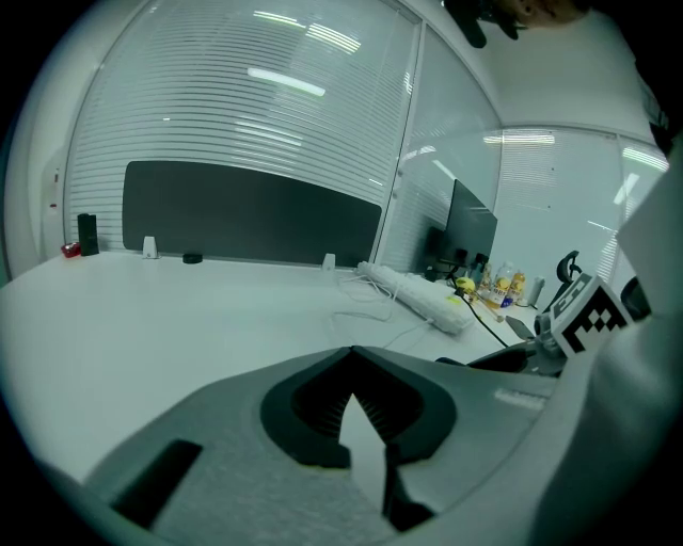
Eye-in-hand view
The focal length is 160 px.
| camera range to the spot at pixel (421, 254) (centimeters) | 79 |
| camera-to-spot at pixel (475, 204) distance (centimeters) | 62 |
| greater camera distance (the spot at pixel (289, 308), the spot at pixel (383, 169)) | spot at pixel (383, 169) |
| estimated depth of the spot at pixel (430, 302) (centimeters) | 34 |
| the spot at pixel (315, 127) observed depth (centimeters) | 39 |
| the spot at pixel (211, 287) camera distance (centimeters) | 26 |
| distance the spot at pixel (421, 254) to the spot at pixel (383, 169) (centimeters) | 47 |
